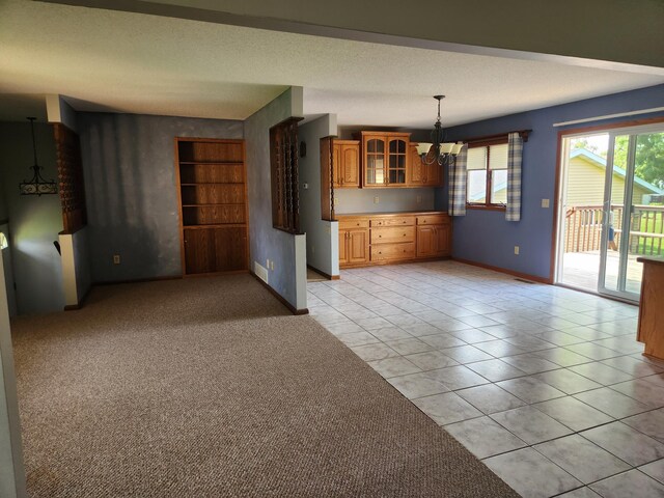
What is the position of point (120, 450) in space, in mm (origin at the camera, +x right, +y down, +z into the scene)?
(-1129, 1079, 2260)

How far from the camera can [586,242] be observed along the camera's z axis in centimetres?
805

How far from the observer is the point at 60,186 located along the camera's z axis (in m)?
4.73

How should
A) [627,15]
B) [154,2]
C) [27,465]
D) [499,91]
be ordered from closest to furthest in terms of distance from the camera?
[154,2]
[27,465]
[627,15]
[499,91]

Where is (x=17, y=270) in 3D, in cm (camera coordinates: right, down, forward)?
(-493, 33, 661)

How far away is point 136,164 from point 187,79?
262 centimetres

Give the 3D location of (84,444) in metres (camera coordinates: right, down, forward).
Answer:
(-1.36, 1.07, 2.32)

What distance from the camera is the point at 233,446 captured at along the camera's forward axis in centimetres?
229

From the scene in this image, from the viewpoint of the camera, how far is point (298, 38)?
112 inches

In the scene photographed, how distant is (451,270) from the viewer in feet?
23.3

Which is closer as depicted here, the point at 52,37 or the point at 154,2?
the point at 154,2

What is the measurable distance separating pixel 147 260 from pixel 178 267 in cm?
45

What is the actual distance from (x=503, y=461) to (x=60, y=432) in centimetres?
246

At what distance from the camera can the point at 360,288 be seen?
5.86 meters

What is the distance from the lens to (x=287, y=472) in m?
2.07

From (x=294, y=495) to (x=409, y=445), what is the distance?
70 cm

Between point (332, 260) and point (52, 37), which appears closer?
point (52, 37)

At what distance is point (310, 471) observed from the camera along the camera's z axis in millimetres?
2080

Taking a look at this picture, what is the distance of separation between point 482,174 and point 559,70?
11.6ft

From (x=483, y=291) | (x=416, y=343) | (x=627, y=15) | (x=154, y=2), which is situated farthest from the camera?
(x=483, y=291)

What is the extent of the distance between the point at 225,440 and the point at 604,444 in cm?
208

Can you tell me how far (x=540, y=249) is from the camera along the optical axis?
6.08m
